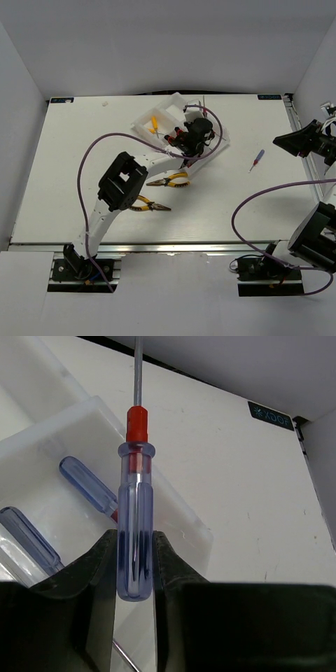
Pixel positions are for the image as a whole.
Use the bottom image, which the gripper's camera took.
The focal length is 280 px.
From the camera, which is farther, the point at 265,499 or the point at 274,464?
the point at 274,464

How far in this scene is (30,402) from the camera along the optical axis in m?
0.23

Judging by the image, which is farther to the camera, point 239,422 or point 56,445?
point 239,422

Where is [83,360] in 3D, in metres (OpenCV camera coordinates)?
(-0.100, -0.169, 0.317)

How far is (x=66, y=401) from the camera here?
0.677 ft

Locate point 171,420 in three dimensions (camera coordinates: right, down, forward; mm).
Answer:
(5, -108, 358)

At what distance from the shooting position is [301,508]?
0.43m

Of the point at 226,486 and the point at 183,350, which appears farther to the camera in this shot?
the point at 183,350

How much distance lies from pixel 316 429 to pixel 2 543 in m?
0.58

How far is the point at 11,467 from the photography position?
0.538ft

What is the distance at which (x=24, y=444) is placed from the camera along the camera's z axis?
16.0cm

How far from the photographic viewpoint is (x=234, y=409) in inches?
17.25

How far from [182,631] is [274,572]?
35.5 centimetres

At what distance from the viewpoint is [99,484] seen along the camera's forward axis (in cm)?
23.8

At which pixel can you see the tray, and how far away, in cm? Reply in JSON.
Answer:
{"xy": [39, 430], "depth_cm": 16.9}

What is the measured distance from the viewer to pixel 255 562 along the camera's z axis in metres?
0.34

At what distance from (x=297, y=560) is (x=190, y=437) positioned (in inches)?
8.71

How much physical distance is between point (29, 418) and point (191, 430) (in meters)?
0.20
